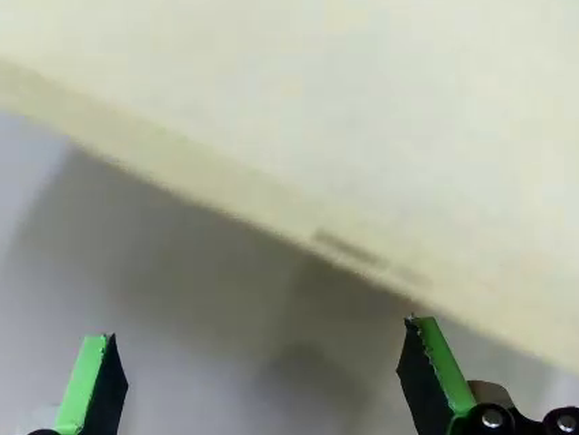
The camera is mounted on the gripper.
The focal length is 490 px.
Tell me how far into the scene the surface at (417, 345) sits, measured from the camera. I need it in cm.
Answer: 12.8 cm.
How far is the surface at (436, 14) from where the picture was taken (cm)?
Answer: 14.2 cm.
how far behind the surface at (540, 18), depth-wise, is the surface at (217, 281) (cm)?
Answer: 4.3 cm.
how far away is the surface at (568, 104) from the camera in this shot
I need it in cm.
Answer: 14.0 cm.
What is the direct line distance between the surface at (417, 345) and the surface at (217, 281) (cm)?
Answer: 9.7 cm.
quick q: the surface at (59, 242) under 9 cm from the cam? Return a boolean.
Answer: False
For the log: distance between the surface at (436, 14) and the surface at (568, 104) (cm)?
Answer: 5.2 cm.
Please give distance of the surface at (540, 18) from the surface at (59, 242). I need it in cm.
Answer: 21.0 cm.
